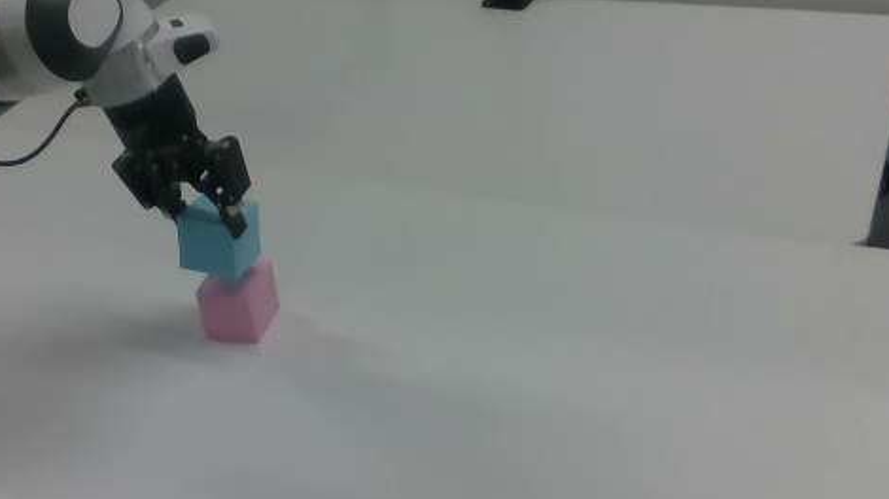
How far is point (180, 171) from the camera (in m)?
1.076
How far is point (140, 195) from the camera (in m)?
1.133
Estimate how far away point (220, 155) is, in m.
1.051
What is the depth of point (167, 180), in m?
1.105
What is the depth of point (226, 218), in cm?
110.6
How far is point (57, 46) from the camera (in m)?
0.892
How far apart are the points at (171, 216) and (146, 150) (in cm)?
10.6
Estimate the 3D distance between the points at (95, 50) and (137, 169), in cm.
22.2
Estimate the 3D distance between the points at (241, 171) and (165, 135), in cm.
8.2
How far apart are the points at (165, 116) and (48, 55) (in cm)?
16.5
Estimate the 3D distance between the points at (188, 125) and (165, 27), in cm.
9.2
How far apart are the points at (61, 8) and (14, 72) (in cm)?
6.5
